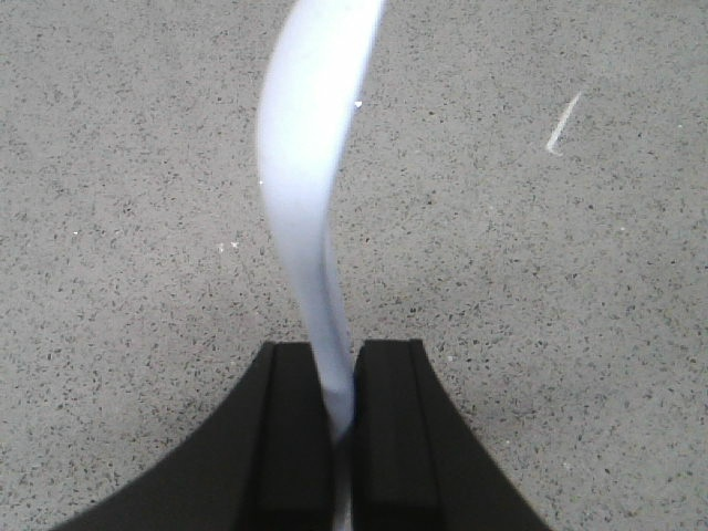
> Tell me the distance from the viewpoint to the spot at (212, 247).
33.8 centimeters
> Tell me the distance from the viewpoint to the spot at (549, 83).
38.2 centimeters
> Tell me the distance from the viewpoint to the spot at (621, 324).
31.7 centimeters
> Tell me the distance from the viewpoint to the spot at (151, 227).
34.3 centimeters
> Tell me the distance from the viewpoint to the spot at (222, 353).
31.3 centimeters
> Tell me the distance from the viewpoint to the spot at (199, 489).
6.8 centimeters
